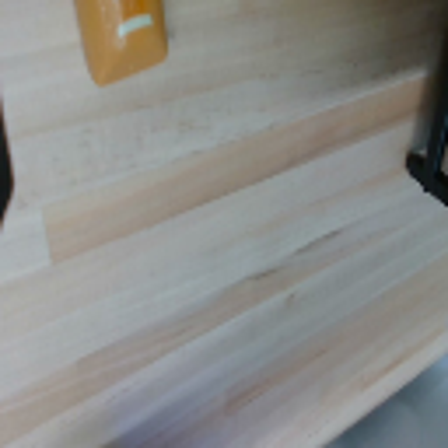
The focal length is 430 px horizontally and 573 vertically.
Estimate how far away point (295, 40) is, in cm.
33.5
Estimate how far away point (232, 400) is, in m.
0.46
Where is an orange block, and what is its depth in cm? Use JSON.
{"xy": [120, 36], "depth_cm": 23.8}
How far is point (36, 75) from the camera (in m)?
0.25
